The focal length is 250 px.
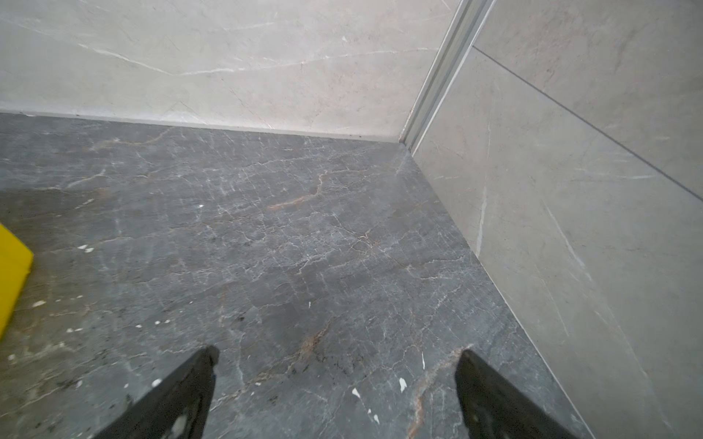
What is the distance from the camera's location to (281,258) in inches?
11.23

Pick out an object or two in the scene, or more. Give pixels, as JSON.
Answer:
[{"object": "bin", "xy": [11, 266]}]

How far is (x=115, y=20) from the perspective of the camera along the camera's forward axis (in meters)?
0.307

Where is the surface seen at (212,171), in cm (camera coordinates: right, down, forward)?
(-17.6, -6.0, 34.3)

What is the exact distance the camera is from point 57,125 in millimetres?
328

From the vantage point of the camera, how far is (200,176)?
1.090 feet

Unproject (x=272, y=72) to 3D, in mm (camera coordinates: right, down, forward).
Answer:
(-106, -217, 392)

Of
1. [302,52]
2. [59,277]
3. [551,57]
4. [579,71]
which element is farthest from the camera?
[302,52]

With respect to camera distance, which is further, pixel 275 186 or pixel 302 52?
pixel 302 52

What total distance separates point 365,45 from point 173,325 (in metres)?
0.442

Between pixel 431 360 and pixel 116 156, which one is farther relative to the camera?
pixel 116 156

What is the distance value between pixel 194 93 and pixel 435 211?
41.8 cm

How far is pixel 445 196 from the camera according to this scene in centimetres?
48.3

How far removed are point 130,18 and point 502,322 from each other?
23.05 inches

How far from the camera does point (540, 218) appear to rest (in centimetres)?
33.7

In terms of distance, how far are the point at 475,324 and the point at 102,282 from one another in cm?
39.0

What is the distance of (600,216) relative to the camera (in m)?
0.282

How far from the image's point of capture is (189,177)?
0.327m
